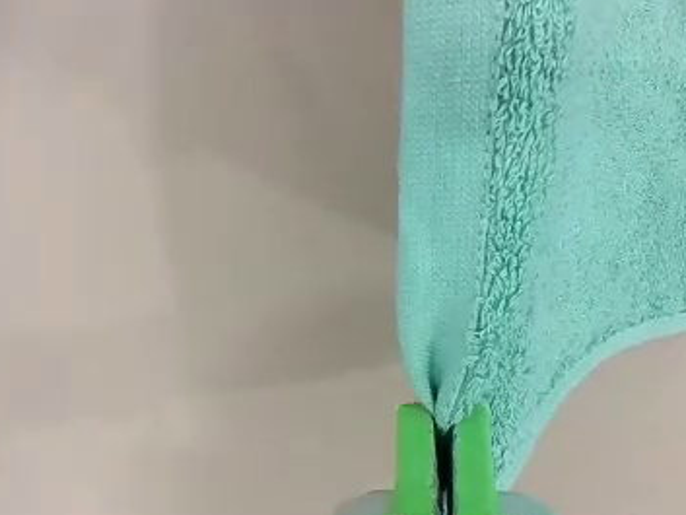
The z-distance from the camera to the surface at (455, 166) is 14 cm.
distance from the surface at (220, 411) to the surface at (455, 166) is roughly 15 cm
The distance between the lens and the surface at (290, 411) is 25 cm.
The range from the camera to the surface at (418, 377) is 14 cm.
